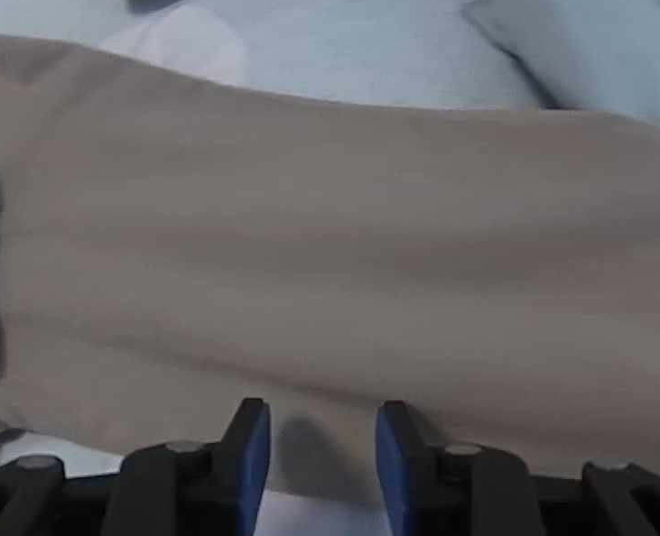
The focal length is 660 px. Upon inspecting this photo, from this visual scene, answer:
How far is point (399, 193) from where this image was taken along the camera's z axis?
186 mm

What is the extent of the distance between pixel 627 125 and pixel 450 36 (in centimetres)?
7.9

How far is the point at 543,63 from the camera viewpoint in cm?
17.9

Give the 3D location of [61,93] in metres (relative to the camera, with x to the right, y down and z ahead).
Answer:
(-0.095, -0.062, 0.220)

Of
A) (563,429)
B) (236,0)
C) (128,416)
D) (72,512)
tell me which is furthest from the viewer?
(236,0)

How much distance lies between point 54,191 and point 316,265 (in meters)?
0.10

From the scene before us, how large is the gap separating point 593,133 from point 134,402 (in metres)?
0.15

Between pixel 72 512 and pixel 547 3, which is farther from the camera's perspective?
pixel 547 3

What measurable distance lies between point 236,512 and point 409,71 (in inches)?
6.51

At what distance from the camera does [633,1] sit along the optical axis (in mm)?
179

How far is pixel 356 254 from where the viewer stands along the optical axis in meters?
0.18

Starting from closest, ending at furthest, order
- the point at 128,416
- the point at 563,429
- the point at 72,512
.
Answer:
the point at 72,512 < the point at 563,429 < the point at 128,416

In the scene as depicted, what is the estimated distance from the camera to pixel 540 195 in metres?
0.17

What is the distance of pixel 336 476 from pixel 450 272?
6.1 cm

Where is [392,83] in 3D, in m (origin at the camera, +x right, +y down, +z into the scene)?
(0.021, -0.060, 0.215)

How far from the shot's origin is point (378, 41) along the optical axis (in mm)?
222

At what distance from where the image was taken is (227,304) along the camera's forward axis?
0.612 ft

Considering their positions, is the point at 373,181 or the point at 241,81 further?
the point at 241,81

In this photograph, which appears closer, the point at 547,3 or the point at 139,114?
the point at 547,3

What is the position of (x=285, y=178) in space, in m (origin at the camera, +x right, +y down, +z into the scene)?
(-0.013, -0.026, 0.198)

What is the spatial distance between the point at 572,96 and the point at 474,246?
0.167 feet

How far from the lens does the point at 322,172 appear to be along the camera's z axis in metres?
0.20

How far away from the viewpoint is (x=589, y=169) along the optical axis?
0.17m
